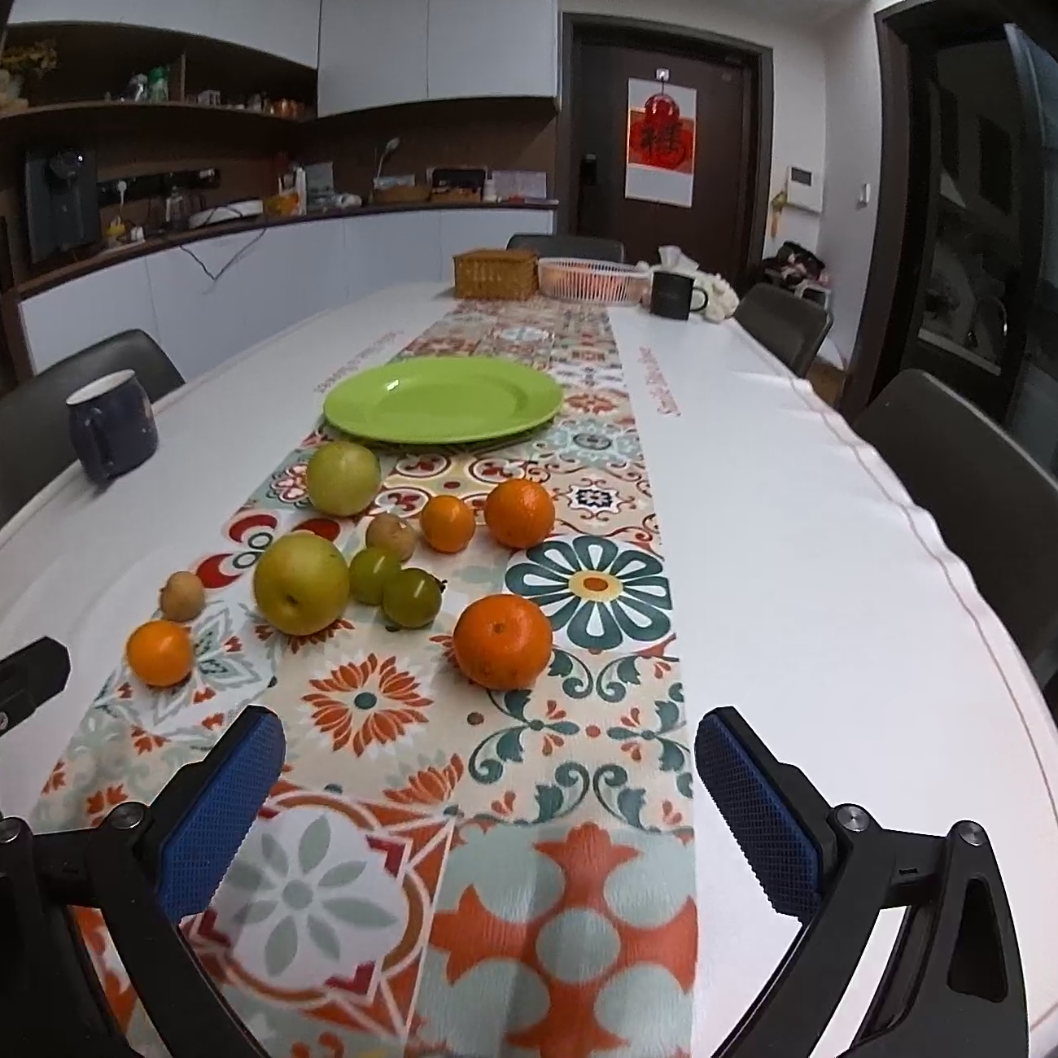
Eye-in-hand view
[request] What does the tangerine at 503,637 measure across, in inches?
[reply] 1.6
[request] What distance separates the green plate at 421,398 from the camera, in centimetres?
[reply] 46.6
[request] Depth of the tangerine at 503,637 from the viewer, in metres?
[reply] 0.199
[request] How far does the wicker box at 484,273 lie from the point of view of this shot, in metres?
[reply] 0.906
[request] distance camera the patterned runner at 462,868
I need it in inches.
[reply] 6.0
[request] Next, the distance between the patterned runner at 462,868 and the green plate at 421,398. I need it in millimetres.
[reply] 414
